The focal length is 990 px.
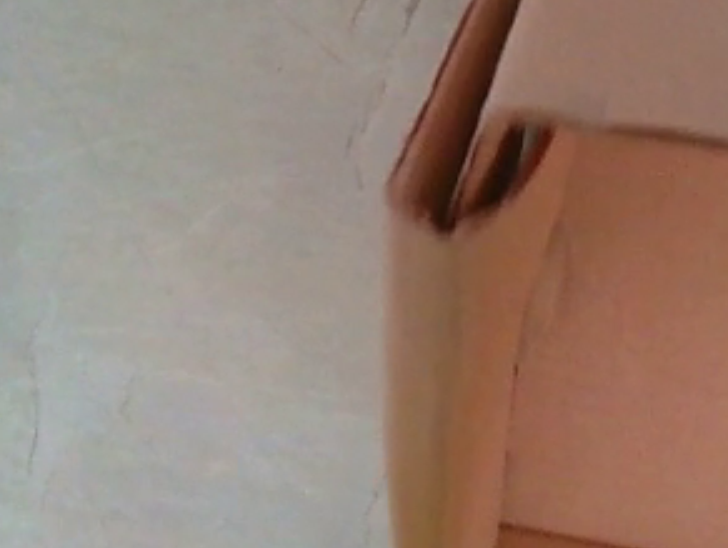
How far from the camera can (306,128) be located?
0.112 metres

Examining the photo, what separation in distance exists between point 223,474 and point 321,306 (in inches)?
1.86

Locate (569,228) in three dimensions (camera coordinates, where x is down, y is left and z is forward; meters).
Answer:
(-0.005, -0.023, 0.110)

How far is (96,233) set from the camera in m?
0.133

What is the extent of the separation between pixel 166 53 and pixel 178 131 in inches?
0.41

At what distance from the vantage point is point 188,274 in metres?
0.134

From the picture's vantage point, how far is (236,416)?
0.153 metres

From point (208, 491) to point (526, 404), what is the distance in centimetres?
6.4

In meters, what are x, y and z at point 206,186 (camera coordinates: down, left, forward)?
(-0.011, 0.019, 0.122)

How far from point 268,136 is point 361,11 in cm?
2.1

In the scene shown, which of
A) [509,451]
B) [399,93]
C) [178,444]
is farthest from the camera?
[178,444]

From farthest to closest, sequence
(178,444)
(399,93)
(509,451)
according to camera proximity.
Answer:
(178,444), (509,451), (399,93)

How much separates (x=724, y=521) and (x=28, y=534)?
130mm

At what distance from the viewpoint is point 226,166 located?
11.9 cm

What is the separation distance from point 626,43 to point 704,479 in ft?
0.295

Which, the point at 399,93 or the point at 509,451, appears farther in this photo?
the point at 509,451

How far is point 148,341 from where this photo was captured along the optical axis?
14.6 cm

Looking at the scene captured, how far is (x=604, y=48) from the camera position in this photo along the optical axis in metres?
0.062

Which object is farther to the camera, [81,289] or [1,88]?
[81,289]

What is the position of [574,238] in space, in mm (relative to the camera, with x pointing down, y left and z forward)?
(-4, -24, 111)

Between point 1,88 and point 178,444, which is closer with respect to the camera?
point 1,88

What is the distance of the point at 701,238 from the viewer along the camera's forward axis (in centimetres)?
10.7

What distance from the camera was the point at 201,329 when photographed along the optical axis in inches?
5.55
